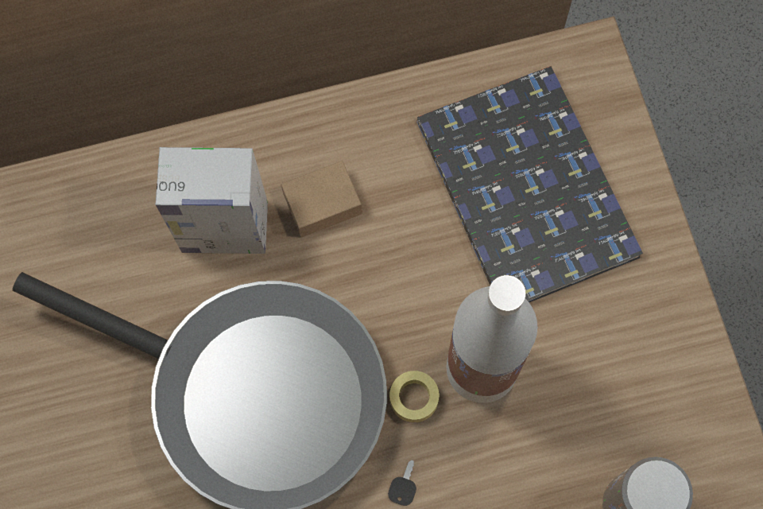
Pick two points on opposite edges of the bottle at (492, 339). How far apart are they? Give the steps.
Actual span ≈ 7.3 cm
Opposite edges: (455, 321), (527, 356)
Span in the image = √((527 − 455)² + (356 − 321)²) = 80 px
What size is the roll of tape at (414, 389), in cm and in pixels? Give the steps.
Actual span ≈ 5.3 cm
Opposite edges: (414, 371), (414, 421)
Span in the image = 421 − 371 = 50 px
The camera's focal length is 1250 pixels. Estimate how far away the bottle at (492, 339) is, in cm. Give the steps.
Depth = focal length × actual span ÷ span in the image = 1250 × 7.3 ÷ 80 = 114.1 cm
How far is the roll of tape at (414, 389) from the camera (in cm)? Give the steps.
Depth = focal length × actual span ÷ span in the image = 1250 × 5.3 ÷ 50 = 132.5 cm
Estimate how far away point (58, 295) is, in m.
1.28
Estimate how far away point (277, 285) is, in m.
1.31
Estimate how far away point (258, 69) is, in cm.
159.3
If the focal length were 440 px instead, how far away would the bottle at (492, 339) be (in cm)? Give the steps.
Depth = focal length × actual span ÷ span in the image = 440 × 7.3 ÷ 80 = 40.1 cm
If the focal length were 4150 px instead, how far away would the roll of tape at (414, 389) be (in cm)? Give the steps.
Depth = focal length × actual span ÷ span in the image = 4150 × 5.3 ÷ 50 = 439.9 cm
